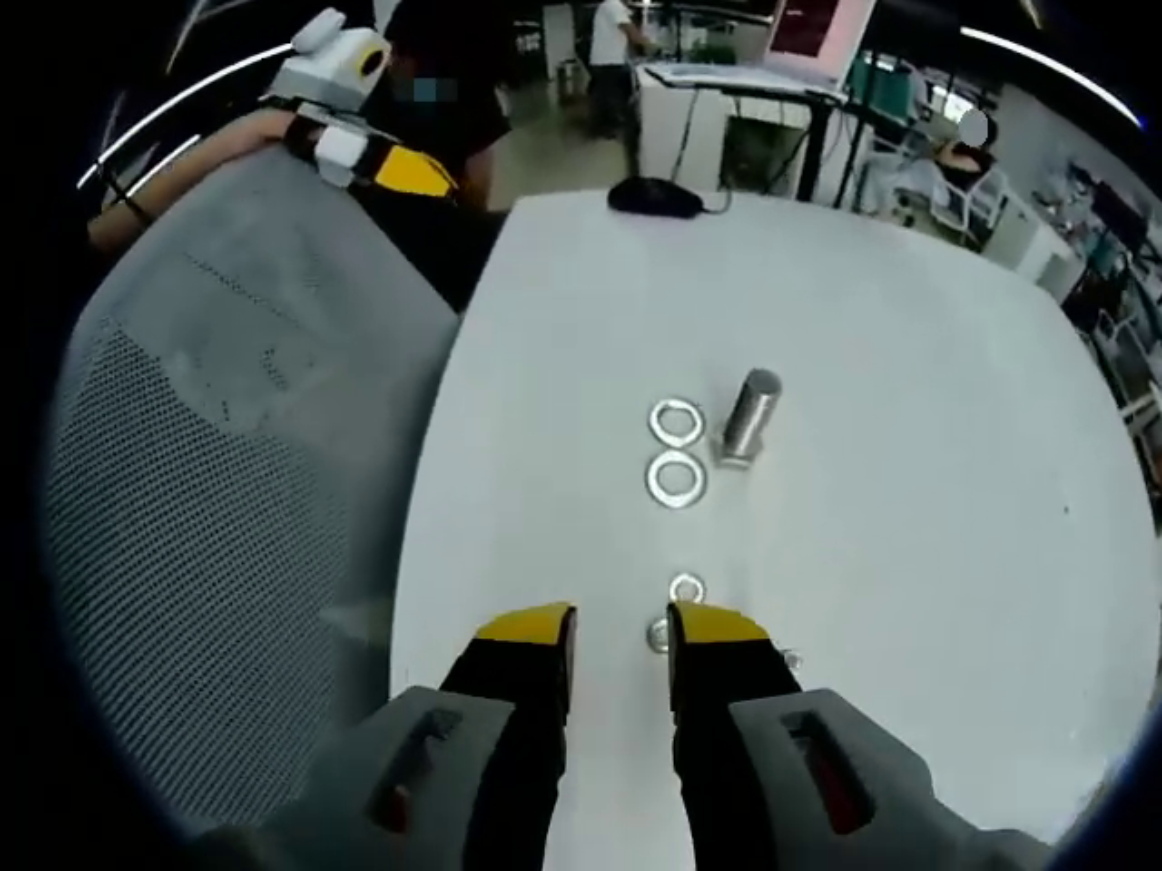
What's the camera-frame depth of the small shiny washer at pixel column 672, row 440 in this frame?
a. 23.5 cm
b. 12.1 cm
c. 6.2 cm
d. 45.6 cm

a

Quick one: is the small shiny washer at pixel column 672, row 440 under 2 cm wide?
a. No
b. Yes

a

